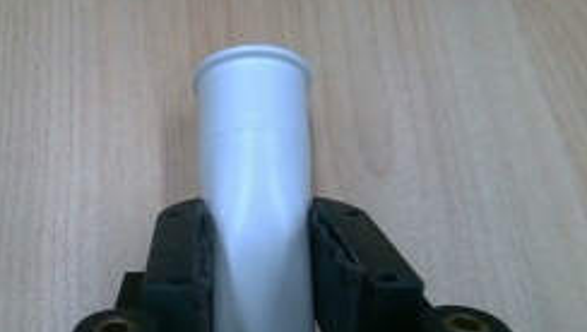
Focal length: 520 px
1. Please tell me the depth of the white glue stick at pixel column 256, row 157 as seen from the camera. Give it in millimeters. A rough figure will do.
84
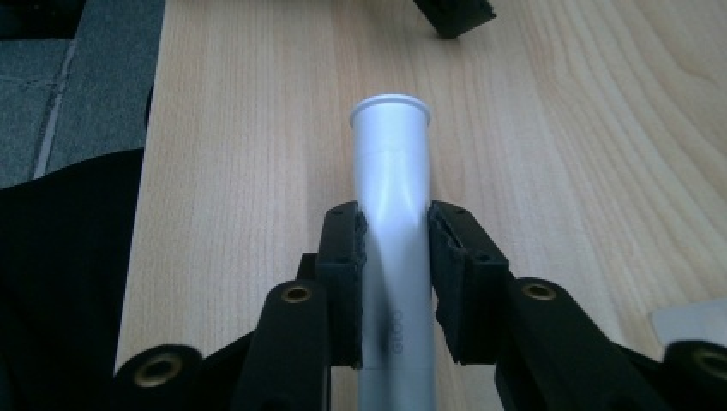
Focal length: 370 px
2. Please tell me the depth of pixel column 602, row 101 as seen from the camera. Give it in millimeters. A rough figure will do.
167
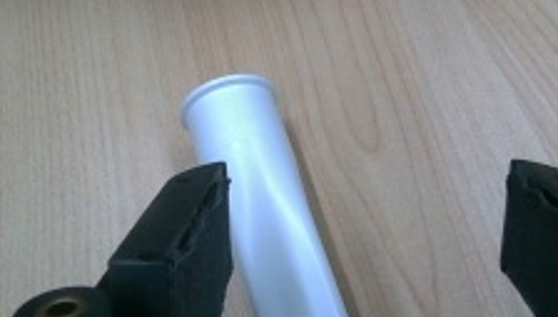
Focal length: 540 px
3. Please tell me the depth of the white tube at pixel column 275, row 235 as seen from the camera. Give it in millimeters. A rough figure will do.
122
